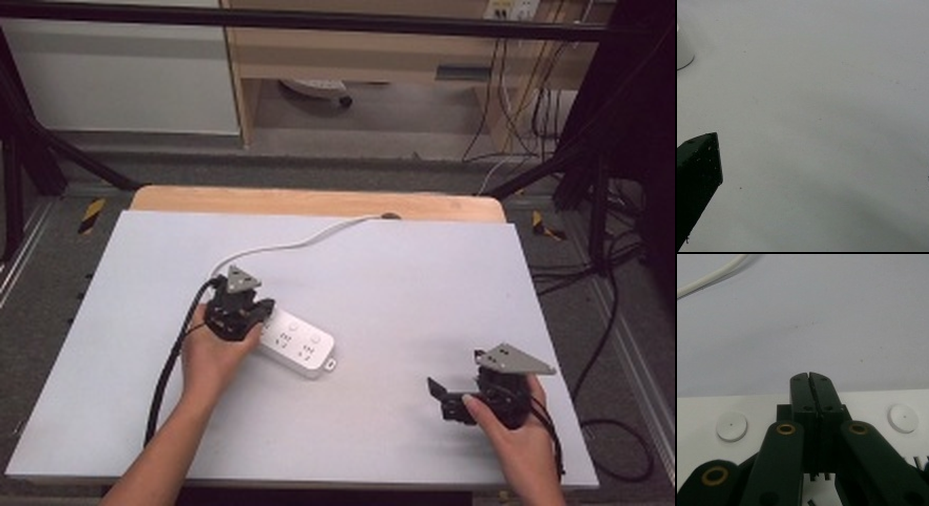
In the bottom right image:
The round buttons at x=731, y=426 measures 1.4 centimeters across.
